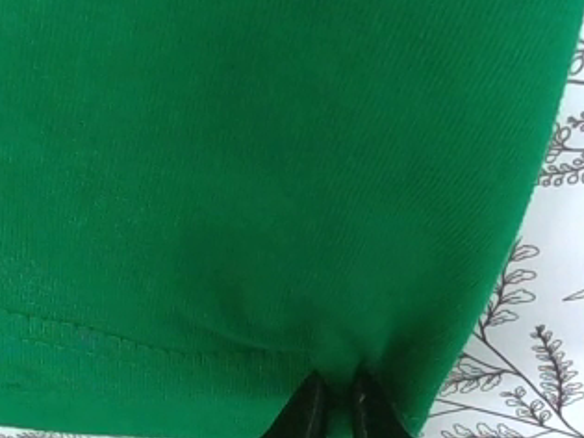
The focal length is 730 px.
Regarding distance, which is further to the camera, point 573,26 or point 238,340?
point 238,340

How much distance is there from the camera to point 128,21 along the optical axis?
0.11 meters

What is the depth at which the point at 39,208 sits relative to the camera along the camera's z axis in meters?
0.13

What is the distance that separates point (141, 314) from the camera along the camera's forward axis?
0.14 m

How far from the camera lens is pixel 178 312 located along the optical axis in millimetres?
140

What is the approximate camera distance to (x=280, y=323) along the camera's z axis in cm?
13.8

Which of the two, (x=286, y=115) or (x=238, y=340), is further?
(x=238, y=340)

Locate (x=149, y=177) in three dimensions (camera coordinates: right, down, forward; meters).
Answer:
(-0.023, -0.007, 0.123)

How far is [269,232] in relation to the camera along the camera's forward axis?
12.6 centimetres

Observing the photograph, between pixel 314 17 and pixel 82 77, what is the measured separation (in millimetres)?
36

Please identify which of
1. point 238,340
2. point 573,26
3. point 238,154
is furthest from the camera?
point 238,340

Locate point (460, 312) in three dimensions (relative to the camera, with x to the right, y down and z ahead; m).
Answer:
(0.030, 0.017, 0.128)

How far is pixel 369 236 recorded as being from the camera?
0.404 ft

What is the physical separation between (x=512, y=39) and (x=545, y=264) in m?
0.04

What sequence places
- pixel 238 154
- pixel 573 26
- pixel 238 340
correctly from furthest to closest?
pixel 238 340 → pixel 238 154 → pixel 573 26

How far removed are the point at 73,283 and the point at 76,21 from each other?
0.05 m

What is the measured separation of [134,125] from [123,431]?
7.9 cm

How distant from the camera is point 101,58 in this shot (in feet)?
0.36

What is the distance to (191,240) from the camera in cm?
13.0

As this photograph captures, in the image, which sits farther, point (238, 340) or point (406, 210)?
point (238, 340)

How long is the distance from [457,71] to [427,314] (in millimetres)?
46

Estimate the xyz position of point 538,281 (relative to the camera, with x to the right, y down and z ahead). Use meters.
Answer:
(0.044, 0.011, 0.128)
